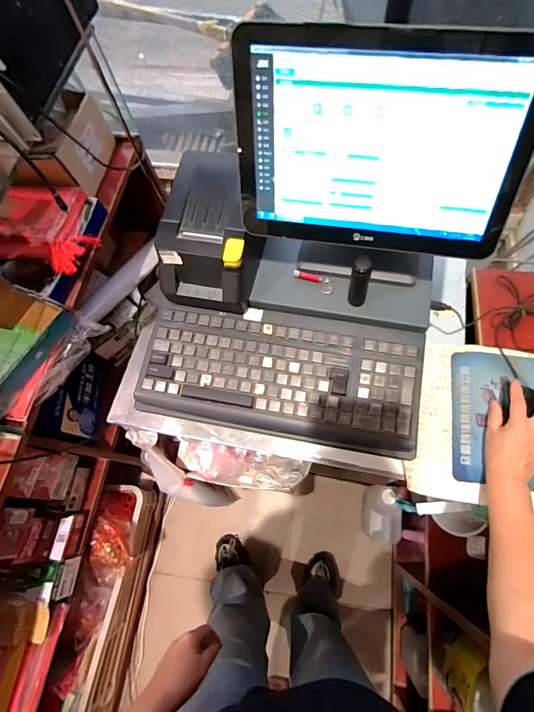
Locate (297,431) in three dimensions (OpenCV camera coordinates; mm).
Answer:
(45, 100, 489)

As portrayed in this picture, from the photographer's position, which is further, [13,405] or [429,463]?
[13,405]

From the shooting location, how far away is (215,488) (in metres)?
0.901

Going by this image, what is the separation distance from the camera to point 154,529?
1263 mm

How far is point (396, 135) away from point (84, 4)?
2.229 ft

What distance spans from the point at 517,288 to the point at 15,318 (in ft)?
3.066

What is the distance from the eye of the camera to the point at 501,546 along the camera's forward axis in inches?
16.20

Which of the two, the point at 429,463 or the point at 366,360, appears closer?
the point at 366,360

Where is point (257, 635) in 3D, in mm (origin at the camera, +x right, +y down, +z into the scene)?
(-13, 611, 824)

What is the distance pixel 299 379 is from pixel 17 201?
67.0cm

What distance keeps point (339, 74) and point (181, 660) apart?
2.257 ft

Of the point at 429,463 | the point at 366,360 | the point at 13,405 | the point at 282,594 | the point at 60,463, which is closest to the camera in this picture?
the point at 366,360

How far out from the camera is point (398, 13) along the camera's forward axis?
0.326 m

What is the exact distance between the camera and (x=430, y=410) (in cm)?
58.4

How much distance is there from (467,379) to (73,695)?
3.895ft

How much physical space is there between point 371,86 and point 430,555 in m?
0.862

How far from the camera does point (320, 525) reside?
1.223 m

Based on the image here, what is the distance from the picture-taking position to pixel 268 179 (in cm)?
40.9

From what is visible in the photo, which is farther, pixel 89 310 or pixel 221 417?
pixel 89 310

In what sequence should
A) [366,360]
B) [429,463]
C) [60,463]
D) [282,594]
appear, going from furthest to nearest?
[282,594] → [60,463] → [429,463] → [366,360]

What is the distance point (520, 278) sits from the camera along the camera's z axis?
0.638 meters

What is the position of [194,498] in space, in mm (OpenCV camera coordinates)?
(-156, 320, 853)

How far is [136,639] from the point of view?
1179 mm
